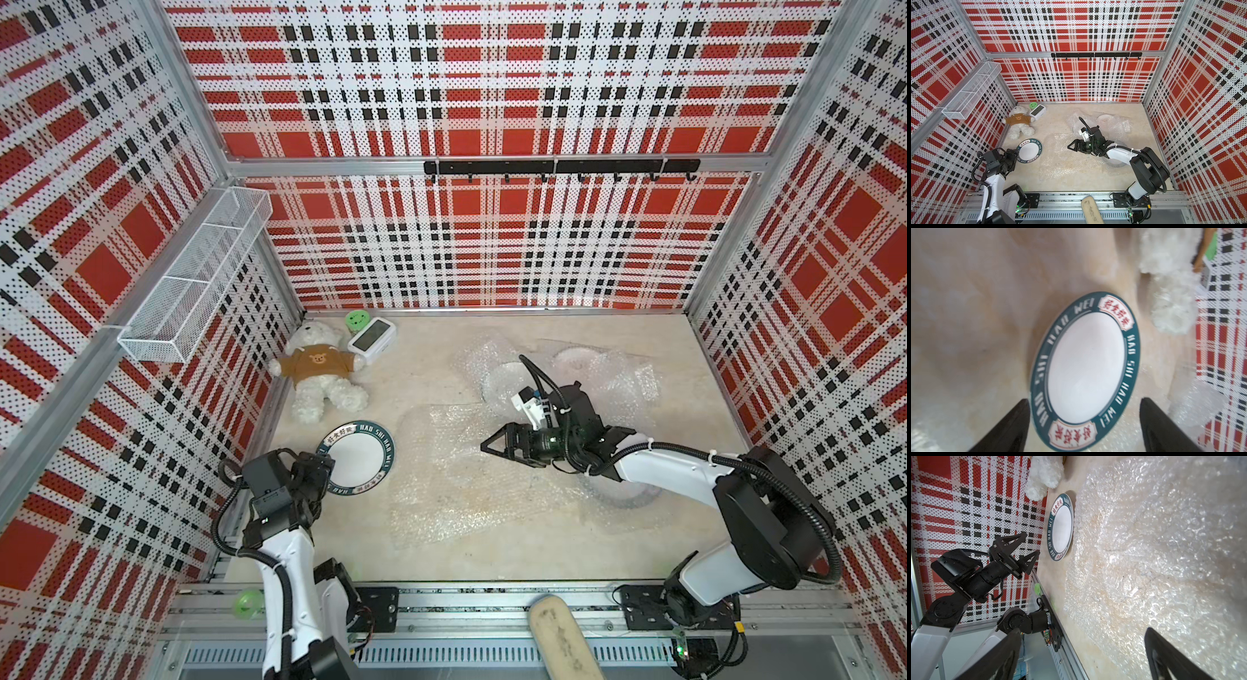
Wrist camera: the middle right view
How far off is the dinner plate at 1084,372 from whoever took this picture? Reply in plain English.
The camera is 188 mm from the dinner plate at 1084,372.
